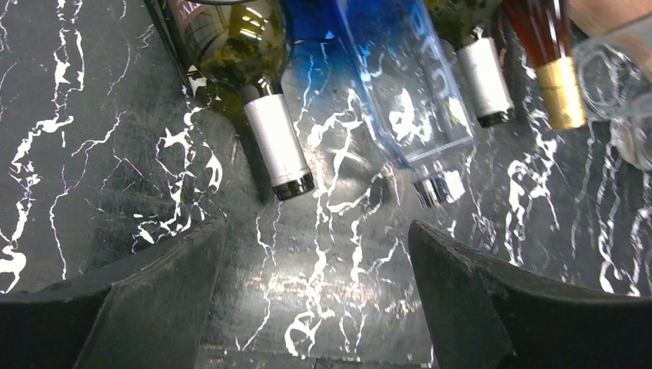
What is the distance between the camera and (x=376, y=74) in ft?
0.991

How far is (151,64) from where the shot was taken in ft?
0.830

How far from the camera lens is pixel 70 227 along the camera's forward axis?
236 millimetres

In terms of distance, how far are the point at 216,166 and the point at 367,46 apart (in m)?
0.169

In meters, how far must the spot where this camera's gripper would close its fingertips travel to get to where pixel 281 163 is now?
0.081

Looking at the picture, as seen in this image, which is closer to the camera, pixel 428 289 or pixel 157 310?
pixel 157 310

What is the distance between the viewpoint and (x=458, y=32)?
26.6 cm

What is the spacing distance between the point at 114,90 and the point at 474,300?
271mm

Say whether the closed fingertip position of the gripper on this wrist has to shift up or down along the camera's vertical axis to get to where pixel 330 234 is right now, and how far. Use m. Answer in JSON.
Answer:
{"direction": "down", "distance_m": 0.022}

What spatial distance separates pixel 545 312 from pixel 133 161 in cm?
26.5

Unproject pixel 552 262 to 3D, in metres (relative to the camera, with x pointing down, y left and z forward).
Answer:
(0.081, -0.251, 0.355)

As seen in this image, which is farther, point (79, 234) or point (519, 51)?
point (519, 51)

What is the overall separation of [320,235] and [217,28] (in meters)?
0.174

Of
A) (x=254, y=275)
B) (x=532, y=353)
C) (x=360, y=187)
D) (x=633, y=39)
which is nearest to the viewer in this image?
(x=532, y=353)

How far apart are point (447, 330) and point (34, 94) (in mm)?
295

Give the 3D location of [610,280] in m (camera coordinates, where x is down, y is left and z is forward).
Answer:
(0.106, -0.333, 0.377)

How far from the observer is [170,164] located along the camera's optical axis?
0.837 feet

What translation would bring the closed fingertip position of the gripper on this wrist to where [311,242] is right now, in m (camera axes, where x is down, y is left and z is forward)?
(0.029, 0.005, 0.134)

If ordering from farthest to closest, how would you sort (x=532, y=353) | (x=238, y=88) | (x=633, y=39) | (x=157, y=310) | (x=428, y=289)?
(x=633, y=39) → (x=238, y=88) → (x=428, y=289) → (x=157, y=310) → (x=532, y=353)

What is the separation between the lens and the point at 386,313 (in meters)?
0.301

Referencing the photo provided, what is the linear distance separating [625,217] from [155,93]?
515 millimetres

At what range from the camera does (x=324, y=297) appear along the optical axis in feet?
0.937

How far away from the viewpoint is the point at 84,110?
0.240 m

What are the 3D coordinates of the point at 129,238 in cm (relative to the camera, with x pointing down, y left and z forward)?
(3.8, 14.2, 24.6)

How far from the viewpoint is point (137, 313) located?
3.19 inches

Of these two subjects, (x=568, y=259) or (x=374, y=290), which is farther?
(x=568, y=259)

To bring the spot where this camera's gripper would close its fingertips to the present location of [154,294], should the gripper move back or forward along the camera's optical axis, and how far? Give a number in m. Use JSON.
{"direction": "back", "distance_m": 0.061}
